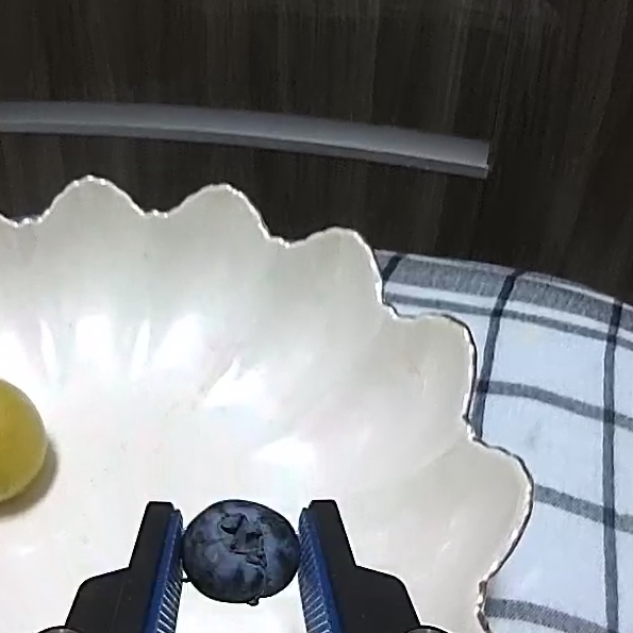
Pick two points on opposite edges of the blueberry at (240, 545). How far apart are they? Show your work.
True span ≈ 1.8 cm
Edges: (235, 601), (245, 500)
Span in the image = √((245 - 235)² + (601 - 500)²) = 101 px
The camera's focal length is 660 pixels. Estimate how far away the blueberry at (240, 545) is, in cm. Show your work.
Depth = focal length · true span / span in the image = 660 · 1.8 / 101 = 11.8 cm
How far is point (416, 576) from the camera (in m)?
0.185
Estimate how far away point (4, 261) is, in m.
0.284
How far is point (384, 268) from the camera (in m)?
0.337
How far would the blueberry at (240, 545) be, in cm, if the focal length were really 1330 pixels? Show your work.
Depth = focal length · true span / span in the image = 1330 · 1.8 / 101 = 23.7 cm
